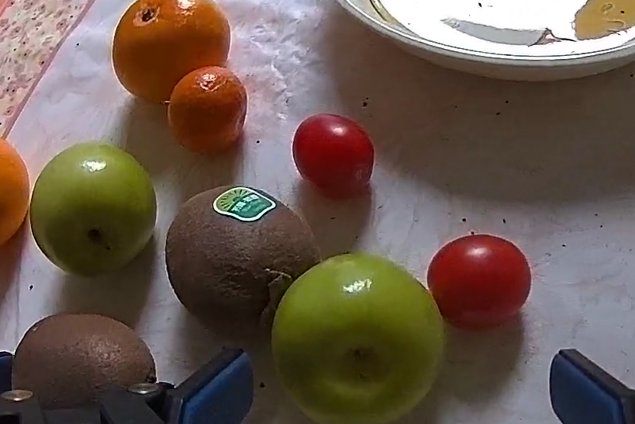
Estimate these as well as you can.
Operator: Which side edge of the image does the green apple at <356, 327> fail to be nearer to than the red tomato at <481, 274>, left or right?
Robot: right
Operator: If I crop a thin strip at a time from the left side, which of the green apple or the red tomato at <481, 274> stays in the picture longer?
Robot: the red tomato
